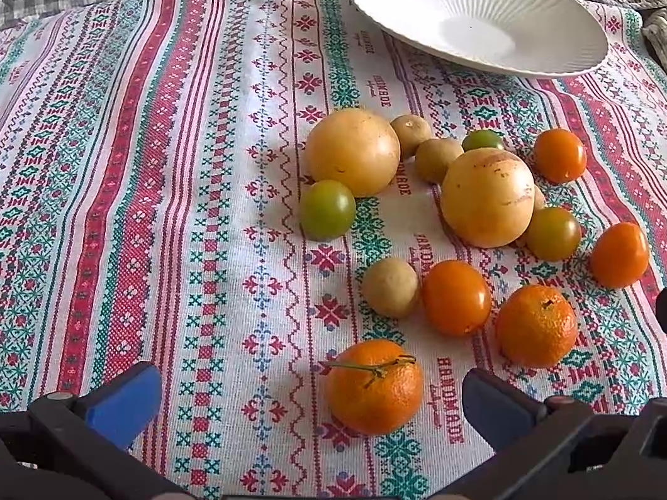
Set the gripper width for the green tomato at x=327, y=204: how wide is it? 0.027 metres
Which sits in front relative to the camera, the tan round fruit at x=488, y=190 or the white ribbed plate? the tan round fruit
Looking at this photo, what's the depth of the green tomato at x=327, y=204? 0.221 metres
